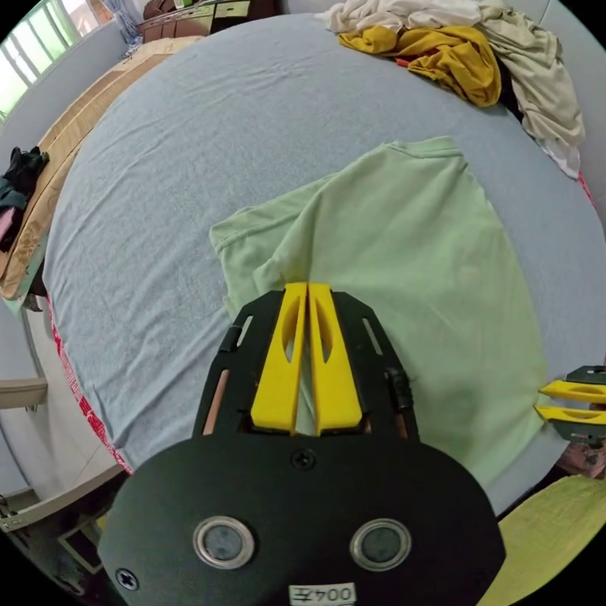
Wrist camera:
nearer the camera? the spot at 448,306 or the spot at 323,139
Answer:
The spot at 448,306 is closer to the camera.
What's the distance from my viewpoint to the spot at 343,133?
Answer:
It's 228 millimeters away.
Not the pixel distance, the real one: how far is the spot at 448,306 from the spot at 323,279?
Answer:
Roughly 127 millimeters.
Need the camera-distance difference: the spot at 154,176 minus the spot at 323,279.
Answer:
About 40 millimeters.
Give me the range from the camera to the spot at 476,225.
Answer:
It's 192 millimeters away.
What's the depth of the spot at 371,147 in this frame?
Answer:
224 millimeters.
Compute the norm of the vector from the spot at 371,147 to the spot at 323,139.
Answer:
I get 63 millimeters.
